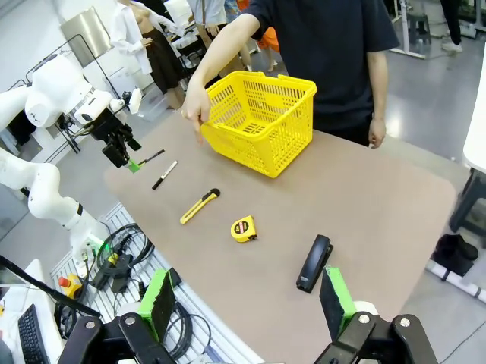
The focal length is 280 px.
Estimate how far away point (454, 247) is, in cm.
112.8
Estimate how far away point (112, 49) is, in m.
3.57
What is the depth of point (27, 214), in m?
3.09
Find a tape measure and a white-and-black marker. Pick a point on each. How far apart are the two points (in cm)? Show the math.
Tape measure: pixel (244, 231), depth: about 65.6 cm
White-and-black marker: pixel (169, 170), depth: about 95.7 cm
Gap in the image plane: about 31.2 cm
Depth gap = 95.7 - 65.6 = 30.1 cm
Distance = sqrt(gap in the image plane^2 + depth gap^2) = sqrt(31.2^2 + 30.1^2) = 43.4 cm
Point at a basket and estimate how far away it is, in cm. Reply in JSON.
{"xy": [257, 121], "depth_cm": 96.5}
